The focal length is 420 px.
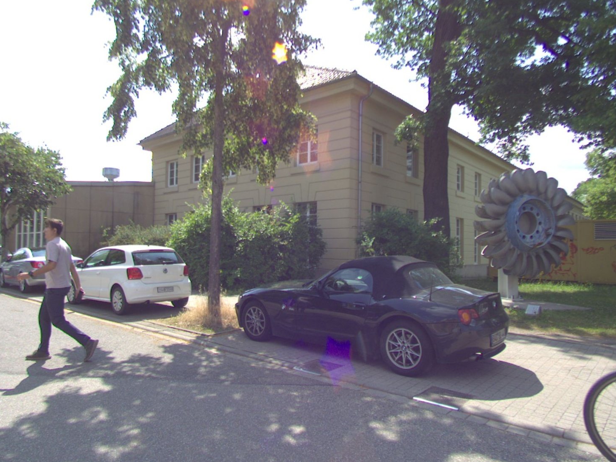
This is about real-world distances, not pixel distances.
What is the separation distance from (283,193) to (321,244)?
4.19 metres

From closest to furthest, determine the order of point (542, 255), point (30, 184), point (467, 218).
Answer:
point (542, 255) < point (30, 184) < point (467, 218)

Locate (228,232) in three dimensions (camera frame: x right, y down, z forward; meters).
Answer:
(-2.65, 0.04, 13.74)

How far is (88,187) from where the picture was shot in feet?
74.3

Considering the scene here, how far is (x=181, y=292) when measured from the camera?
9.05 metres

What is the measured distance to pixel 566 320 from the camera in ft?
27.5

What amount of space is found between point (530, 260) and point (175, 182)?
20.0 metres

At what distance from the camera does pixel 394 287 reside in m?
5.01

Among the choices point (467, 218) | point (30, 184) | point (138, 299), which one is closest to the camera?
point (138, 299)

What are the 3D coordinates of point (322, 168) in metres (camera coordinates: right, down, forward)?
(0.57, -2.52, 17.54)

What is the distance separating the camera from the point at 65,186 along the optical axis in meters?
19.1

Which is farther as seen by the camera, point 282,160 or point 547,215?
point 547,215

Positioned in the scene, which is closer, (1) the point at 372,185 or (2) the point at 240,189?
(1) the point at 372,185

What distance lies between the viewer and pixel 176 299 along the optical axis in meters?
9.09

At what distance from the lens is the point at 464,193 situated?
2676cm

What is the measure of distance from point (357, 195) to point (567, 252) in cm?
813

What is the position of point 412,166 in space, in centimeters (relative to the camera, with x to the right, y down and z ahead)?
(521, -317, 2184)

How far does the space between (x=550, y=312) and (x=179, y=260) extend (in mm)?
8480

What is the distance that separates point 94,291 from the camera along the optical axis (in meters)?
5.60

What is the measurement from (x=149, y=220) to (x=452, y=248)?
61.6 feet

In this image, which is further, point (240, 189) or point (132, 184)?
point (132, 184)

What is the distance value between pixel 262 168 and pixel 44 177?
37.4 ft

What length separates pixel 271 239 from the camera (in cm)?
1413
